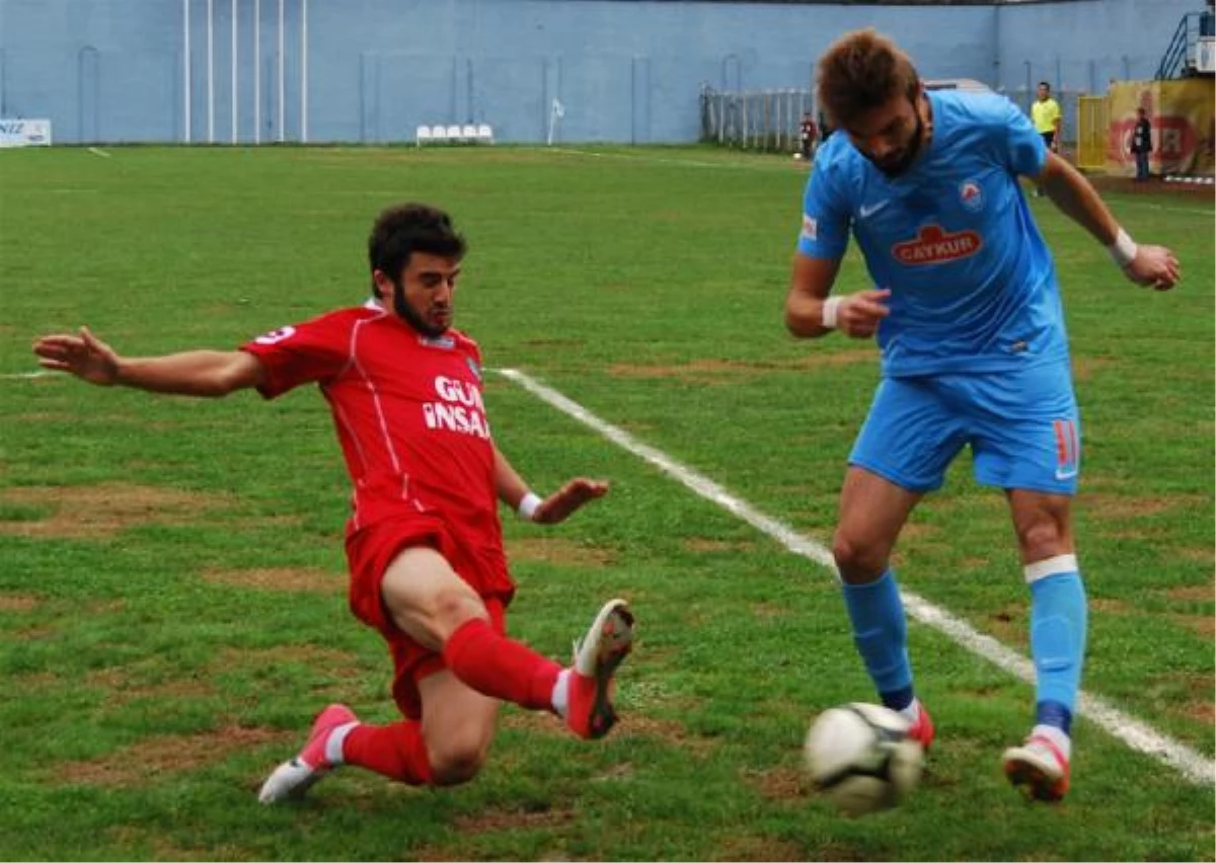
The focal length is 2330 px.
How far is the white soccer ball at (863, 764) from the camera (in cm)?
580.1
